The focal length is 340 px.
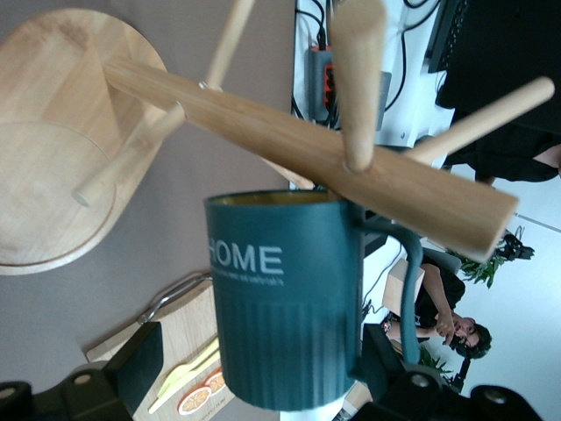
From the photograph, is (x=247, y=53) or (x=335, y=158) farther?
(x=247, y=53)

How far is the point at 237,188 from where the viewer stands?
0.443m

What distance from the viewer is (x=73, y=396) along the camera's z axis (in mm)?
96

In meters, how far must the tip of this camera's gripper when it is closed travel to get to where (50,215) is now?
0.224

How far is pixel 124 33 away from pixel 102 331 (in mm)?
306

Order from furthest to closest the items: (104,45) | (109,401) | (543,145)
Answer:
(543,145), (104,45), (109,401)

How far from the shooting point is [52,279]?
1.018ft

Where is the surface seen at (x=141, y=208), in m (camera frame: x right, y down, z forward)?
(-0.146, -0.006, 0.349)

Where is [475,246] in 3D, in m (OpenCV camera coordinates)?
(0.063, 0.011, 0.110)

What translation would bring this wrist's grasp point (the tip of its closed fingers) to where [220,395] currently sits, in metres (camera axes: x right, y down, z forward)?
(-0.104, 0.266, 0.449)

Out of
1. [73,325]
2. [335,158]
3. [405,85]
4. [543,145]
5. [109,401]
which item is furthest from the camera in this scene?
[543,145]

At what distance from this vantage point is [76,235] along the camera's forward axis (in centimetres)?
30.1

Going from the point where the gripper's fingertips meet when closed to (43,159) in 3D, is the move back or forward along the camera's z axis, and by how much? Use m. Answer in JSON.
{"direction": "forward", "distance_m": 0.093}

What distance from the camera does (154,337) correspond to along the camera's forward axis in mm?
143

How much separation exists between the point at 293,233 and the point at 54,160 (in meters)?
0.227

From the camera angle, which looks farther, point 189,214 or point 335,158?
point 189,214

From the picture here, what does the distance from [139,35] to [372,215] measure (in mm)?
233

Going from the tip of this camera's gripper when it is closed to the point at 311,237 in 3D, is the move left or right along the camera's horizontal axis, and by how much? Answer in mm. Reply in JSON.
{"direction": "right", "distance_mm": 22}

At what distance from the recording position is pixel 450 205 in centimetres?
11.2

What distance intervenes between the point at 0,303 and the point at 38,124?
0.159 meters

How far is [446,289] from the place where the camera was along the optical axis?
6.329ft

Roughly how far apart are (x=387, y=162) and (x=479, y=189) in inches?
1.28

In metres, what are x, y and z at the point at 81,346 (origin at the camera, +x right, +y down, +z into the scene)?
(-0.219, 0.144, 0.365)

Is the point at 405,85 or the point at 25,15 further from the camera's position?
the point at 405,85

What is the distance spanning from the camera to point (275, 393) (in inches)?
6.10

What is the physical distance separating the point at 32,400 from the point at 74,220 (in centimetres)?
22.8

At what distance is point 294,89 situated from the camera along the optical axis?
0.447 m
